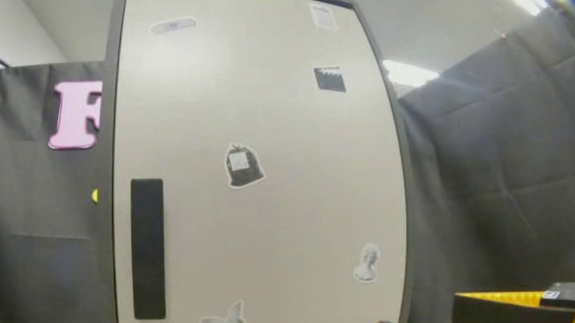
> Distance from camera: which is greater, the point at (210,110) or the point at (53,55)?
the point at (53,55)
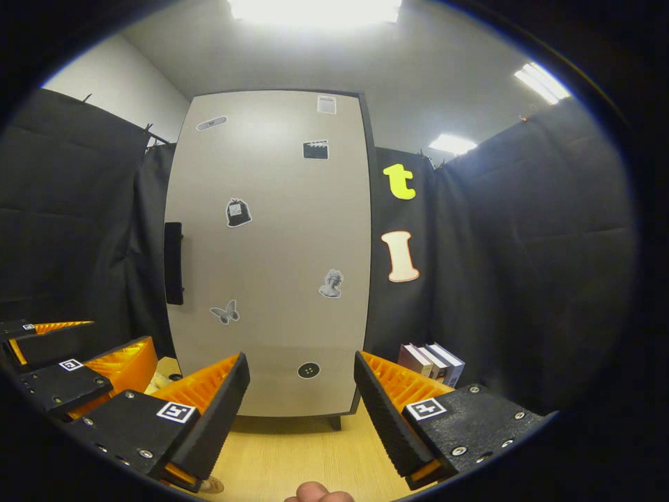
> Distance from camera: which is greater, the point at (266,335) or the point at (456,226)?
the point at (456,226)
